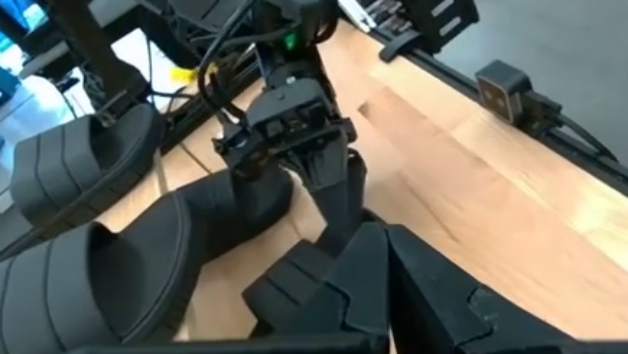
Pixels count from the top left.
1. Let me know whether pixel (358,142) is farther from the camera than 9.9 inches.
Yep.
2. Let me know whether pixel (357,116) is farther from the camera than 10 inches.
Yep.
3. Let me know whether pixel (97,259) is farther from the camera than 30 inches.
Nope.
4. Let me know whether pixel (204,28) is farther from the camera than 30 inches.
Nope.
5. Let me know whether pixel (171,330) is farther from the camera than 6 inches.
Yep.
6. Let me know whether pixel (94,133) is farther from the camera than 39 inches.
Nope.
